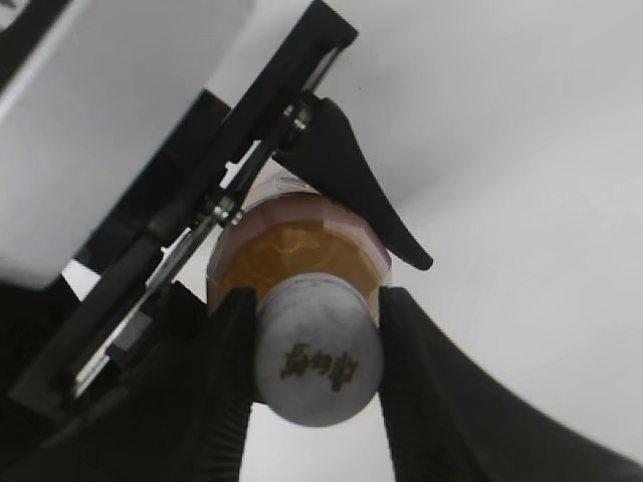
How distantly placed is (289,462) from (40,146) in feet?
1.068

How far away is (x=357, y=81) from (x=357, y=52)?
17 millimetres

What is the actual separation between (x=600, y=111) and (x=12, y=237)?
0.345 metres

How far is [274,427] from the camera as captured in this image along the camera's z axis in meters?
0.340

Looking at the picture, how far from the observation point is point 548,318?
34.4 cm

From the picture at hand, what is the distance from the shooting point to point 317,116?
0.505 ft

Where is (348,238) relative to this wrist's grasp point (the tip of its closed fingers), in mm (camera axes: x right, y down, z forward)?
(9, -21, 31)

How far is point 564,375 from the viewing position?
0.351 m

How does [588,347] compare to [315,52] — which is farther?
[588,347]

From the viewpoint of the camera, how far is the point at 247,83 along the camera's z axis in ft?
1.000

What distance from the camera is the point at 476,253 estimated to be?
1.091 feet

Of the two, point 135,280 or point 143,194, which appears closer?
point 143,194

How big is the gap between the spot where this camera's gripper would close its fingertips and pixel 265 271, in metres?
0.030

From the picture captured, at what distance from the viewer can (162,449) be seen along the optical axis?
61 millimetres

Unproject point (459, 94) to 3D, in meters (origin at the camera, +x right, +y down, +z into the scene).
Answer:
(0.087, -0.082, 0.315)

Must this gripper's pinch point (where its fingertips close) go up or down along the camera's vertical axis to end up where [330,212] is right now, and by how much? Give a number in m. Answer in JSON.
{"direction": "up", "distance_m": 0.029}

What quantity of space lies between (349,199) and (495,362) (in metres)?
0.238

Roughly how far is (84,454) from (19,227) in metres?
0.035

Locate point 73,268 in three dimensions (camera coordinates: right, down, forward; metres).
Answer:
(-0.158, 0.029, 0.313)

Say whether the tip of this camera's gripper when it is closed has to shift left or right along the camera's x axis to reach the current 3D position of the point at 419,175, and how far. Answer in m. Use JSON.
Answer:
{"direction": "right", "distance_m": 0.063}

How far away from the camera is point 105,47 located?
73 millimetres

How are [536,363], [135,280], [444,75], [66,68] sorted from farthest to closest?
[536,363], [444,75], [135,280], [66,68]

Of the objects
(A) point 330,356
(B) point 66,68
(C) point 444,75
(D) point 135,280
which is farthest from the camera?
(C) point 444,75

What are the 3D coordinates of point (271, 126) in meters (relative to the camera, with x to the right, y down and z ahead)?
(-0.016, -0.031, 0.156)

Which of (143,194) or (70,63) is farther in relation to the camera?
(143,194)

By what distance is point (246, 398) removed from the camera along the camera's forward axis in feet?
0.334
